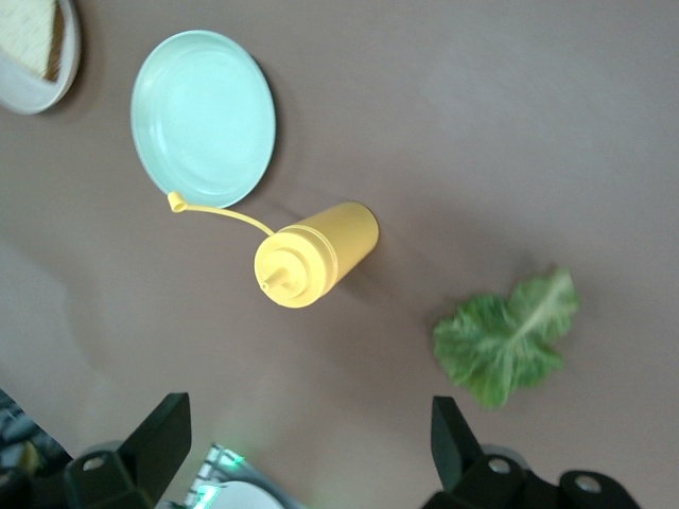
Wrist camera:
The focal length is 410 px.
Considering the mint plate at column 204, row 117 and the lettuce at column 509, row 339, which is farther from the gripper's fingertip position?
(A) the lettuce
(B) the mint plate

B

If the bottle at column 318, row 255 were pushed to the mint plate at column 204, row 117, would it move closer to the viewer or farther from the viewer?
(A) closer
(B) farther

B

To get to the mint plate at column 204, row 117 in this view, which way must the bottle at column 318, row 255 slide, left or right?
(A) right
(B) left

B

